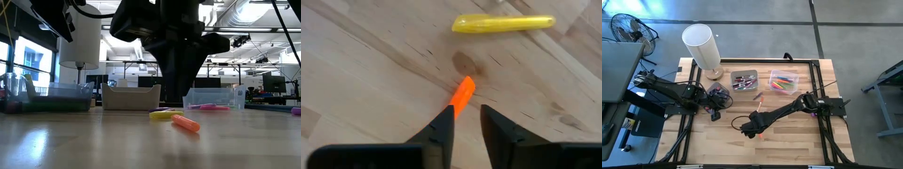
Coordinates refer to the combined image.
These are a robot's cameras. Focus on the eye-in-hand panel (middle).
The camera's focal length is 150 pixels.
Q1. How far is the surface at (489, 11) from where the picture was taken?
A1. 5.1 in

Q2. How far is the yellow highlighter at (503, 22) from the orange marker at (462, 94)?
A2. 2.7 in

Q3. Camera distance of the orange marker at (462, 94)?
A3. 5.4 in

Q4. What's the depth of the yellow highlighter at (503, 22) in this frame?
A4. 5.0 in

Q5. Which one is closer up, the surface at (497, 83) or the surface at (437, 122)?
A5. the surface at (437, 122)

